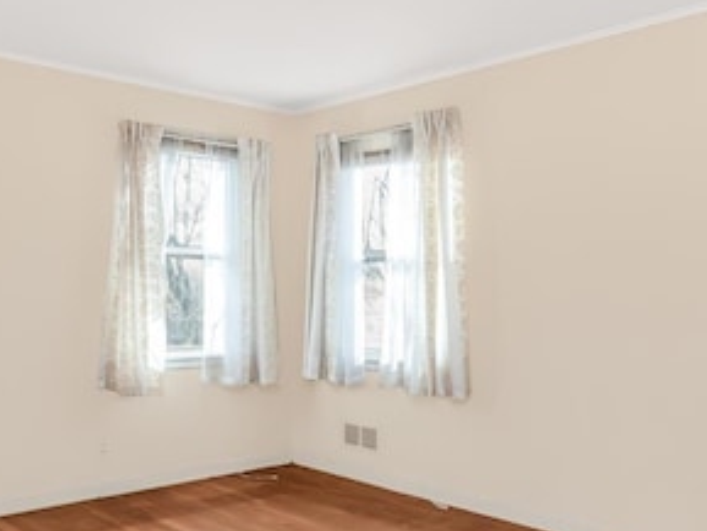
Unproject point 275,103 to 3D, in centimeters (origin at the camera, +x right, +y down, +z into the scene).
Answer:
(-57, -113, 531)

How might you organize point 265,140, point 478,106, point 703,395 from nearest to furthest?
1. point 703,395
2. point 478,106
3. point 265,140

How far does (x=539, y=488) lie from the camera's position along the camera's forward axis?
415cm

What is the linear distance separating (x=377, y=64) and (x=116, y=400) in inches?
99.3

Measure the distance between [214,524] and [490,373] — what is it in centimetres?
175

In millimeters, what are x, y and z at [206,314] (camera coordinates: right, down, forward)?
(-1001, 330, 4985)

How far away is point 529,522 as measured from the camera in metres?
4.16

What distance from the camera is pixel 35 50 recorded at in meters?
3.98

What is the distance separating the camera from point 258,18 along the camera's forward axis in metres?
3.60

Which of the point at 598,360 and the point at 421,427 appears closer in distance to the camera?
the point at 598,360

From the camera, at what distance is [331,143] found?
5.09 m

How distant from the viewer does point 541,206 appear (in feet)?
13.8

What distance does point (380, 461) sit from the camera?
490cm

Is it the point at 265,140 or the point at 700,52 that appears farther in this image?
the point at 265,140

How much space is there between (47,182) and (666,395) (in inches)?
135

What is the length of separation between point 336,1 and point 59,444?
2.85 meters

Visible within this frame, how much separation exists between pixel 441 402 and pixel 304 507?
3.36 feet

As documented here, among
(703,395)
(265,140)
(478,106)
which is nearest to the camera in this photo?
(703,395)

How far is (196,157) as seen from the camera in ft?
16.2

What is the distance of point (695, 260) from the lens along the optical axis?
367cm

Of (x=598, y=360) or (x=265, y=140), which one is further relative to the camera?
(x=265, y=140)

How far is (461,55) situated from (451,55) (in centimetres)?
5

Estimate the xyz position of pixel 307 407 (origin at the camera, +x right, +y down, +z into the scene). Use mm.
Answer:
(-352, 1023, 5393)
